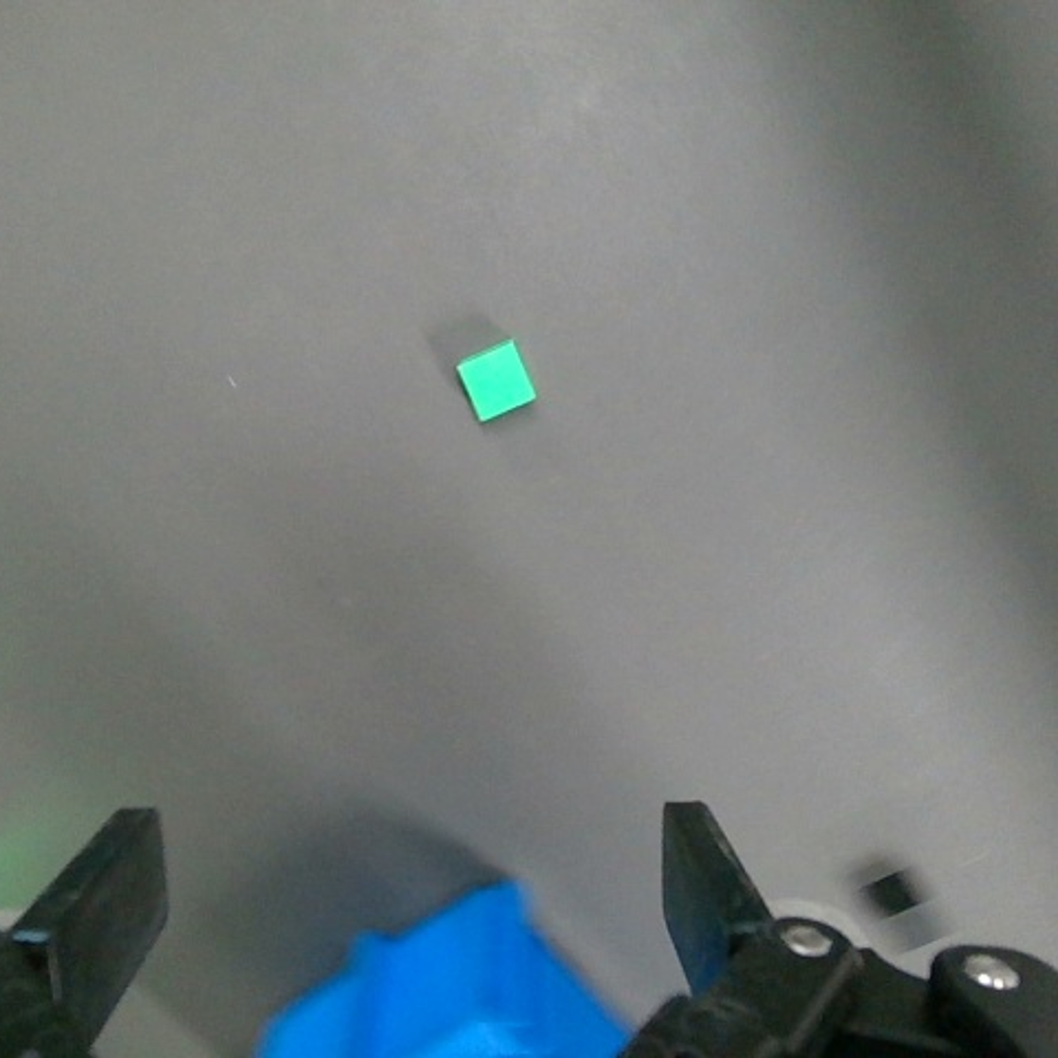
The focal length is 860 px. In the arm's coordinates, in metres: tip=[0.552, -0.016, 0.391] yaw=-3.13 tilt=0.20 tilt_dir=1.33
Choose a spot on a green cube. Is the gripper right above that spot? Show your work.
Green cube: at (494, 382)
Going straight down, the gripper lands at: (483, 465)
Error right in the picture ≈ 0.009 m
Error up in the picture ≈ 0.054 m
Picture right, in the arm's axes = (cos(yaw), sin(yaw)) = (cos(-3.13), sin(-3.13)) = (-1.000, -0.012)
Picture up, in the arm's axes = (-sin(yaw), cos(yaw)) = (0.012, -1.000)
Move = error right × picture right + error up × picture up = 0.009 × (-1.000, -0.012) + 0.054 × (0.012, -1.000) = (-0.008, -0.054) m
Target = tip + move = (0.552, -0.016) + (-0.008, -0.054) = (0.544, -0.070) m
Length of the move = √((-0.008)² + (-0.054)²) = 0.055 m
Lined up (within 0.02 m)? 0.055 ≥ 0.02, so no
